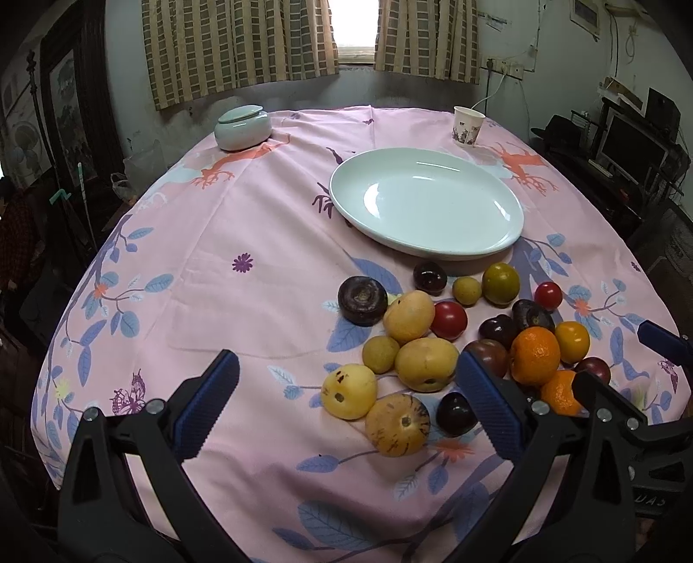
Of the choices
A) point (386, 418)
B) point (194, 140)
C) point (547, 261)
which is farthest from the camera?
point (194, 140)

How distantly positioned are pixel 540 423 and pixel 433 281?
0.18 meters

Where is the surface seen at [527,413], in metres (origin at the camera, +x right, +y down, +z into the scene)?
(0.057, 0.043, 0.061)

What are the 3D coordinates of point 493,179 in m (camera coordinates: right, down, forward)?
(0.224, -0.145, 0.343)

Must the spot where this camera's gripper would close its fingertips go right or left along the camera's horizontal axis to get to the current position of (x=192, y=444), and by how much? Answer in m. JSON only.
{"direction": "left", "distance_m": 0.049}

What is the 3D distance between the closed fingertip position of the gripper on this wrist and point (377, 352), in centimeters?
6.0

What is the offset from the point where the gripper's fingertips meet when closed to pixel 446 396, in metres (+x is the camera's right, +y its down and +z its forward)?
(0.070, 0.050, 0.032)

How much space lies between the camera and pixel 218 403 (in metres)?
0.09

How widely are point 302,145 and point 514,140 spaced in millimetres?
537

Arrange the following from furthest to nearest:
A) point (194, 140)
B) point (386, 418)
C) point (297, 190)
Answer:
point (194, 140), point (297, 190), point (386, 418)

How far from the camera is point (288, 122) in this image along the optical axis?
0.61 m

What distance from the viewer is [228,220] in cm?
33.1

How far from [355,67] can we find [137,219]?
108.8cm

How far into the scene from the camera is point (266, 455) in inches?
5.62

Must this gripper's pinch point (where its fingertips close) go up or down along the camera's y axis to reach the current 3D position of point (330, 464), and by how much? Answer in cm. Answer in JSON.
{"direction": "down", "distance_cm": 8.9}

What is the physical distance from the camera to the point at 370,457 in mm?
144

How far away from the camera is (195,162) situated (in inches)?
19.15

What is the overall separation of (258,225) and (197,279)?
0.10 metres

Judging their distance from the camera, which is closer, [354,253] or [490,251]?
[490,251]

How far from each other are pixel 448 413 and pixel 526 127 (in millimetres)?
1541

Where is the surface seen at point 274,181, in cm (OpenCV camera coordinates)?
(-11.5, -15.0, 39.8)

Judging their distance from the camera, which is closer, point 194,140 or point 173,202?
point 173,202

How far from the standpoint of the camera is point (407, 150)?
396 mm

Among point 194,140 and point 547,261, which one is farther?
point 194,140

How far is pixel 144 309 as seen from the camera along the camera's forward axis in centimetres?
23.0

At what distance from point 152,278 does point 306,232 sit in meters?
0.20

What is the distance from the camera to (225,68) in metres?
0.85
